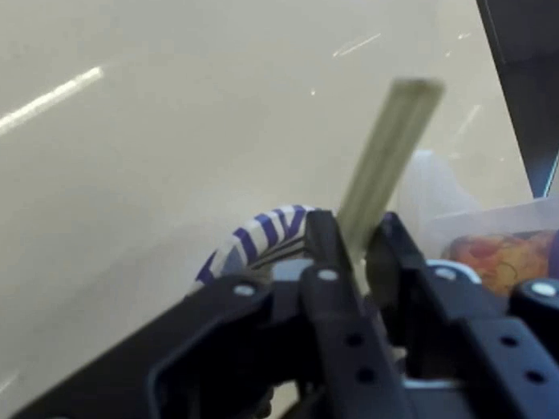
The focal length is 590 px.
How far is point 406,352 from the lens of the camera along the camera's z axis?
14.0cm

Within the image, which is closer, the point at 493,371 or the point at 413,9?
the point at 493,371

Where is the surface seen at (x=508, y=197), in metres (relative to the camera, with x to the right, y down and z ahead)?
(0.184, -0.010, 0.490)

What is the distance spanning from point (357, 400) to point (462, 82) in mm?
383

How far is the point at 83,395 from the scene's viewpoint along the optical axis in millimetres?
90

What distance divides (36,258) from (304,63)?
159 millimetres

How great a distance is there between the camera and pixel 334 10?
0.30 metres

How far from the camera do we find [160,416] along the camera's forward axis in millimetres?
92

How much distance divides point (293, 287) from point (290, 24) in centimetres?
16.9

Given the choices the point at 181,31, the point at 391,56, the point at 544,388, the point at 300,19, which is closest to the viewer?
the point at 544,388

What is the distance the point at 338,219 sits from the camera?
16.7 cm

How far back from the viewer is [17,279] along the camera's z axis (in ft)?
0.52

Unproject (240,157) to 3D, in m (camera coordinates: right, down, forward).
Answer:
(-0.016, -0.021, 0.235)

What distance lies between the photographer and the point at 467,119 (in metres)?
0.43

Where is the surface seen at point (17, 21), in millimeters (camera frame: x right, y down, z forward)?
(-75, -54, 163)

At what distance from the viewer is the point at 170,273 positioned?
0.665 ft

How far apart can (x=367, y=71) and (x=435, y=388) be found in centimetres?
24.5

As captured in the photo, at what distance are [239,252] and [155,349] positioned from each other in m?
0.09

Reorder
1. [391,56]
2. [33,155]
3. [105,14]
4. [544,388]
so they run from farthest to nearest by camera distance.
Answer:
[391,56], [105,14], [33,155], [544,388]

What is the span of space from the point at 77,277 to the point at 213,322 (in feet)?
0.27

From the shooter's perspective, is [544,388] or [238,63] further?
[238,63]

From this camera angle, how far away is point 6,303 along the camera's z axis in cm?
15.7
